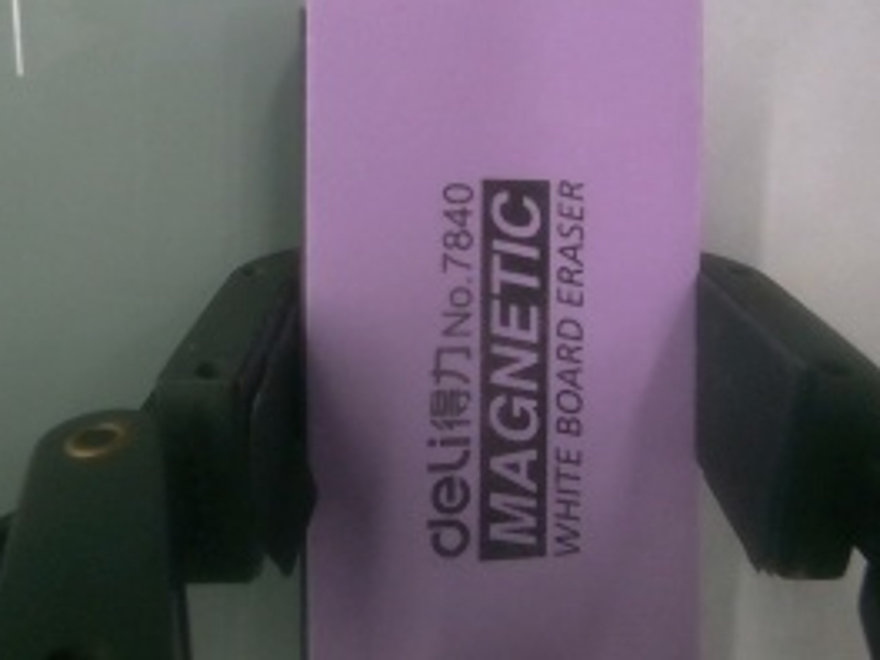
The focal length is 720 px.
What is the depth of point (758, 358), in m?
0.07
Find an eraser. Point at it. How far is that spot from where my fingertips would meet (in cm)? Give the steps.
Where the fingertips would meet: pixel (485, 301), depth ≈ 11.2 cm
Eraser: pixel (501, 255), depth ≈ 7.7 cm
Forward = object depth - fingertip depth = 7.7 - 11.2 = -3.5 cm
Right of the fingertips ≈ -0.2 cm
Down from the fingertips ≈ -0.7 cm
Total distance = sqrt(forward^2 + right^2 + down^2) = sqrt((-3.5)^2 + (-0.2)^2 + (-0.7)^2) = 3.6 cm
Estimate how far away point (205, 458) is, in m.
0.07
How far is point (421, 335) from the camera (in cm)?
7.6
